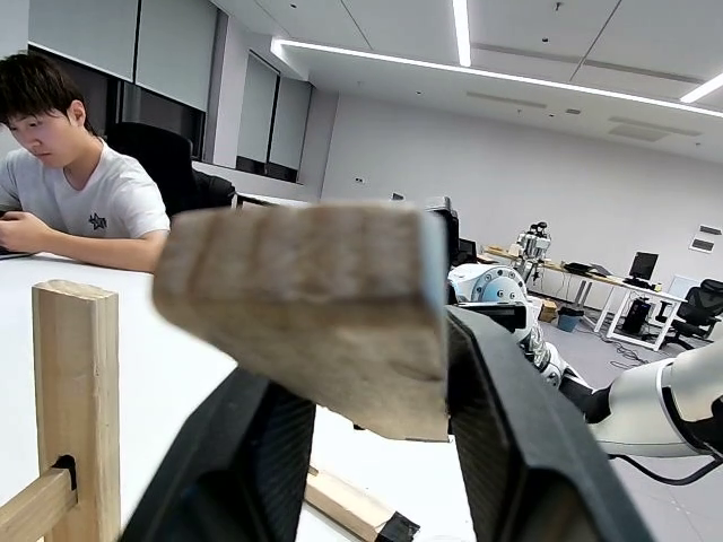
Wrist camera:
does the camera sit more than 23 cm from the surface at (332,469) yep
What's the depth of the surface at (325,465) in this frame? 40.6 cm or so.
I want to know how far the surface at (103,372) is from the camera. The camera is 19.0 cm from the surface at (103,372).
What's the spatial distance between the surface at (312,483) and the surface at (332,469)? It's about 5.0 cm.
